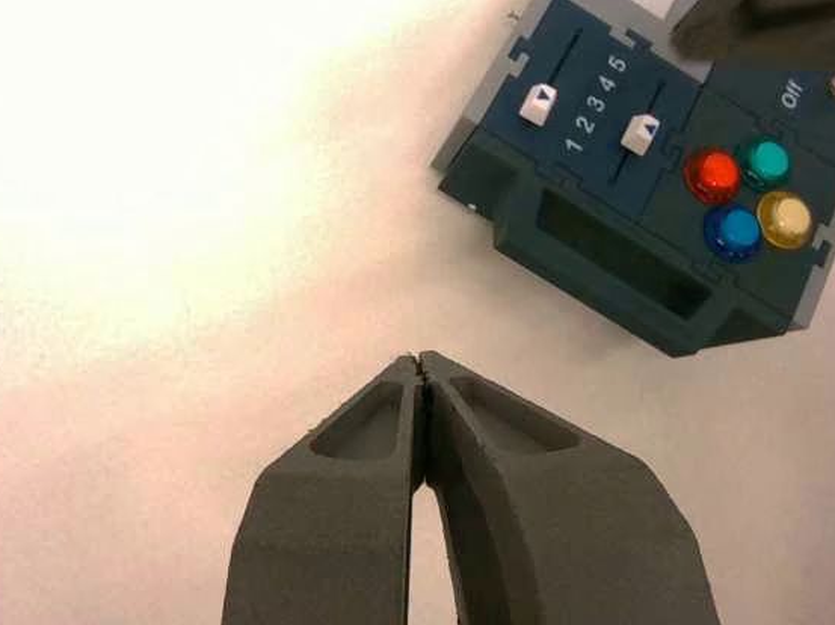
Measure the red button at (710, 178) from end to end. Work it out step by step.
Physical span ≈ 2.8 cm
Edges: (684, 178), (739, 178)
Apparent span = 739 - 684 = 55 px
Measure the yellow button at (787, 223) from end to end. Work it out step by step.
Physical span ≈ 3.2 cm
Edges: (775, 192), (796, 247)
Apparent span = sqrt((796 - 775)^2 + (247 - 192)^2) = 59 px
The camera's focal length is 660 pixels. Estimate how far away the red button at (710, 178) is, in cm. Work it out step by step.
Depth = focal length * physical span / apparent span = 660 * 2.8 / 55 = 33.6 cm
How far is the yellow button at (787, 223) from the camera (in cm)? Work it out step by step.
Depth = focal length * physical span / apparent span = 660 * 3.2 / 59 = 35.8 cm
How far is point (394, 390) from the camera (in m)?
0.113
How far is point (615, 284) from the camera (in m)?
0.338
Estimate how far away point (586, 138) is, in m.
0.353
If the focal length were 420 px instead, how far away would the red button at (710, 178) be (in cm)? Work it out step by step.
Depth = focal length * physical span / apparent span = 420 * 2.8 / 55 = 21.4 cm
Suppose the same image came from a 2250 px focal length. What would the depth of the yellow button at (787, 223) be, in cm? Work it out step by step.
Depth = focal length * physical span / apparent span = 2250 * 3.2 / 59 = 122.0 cm
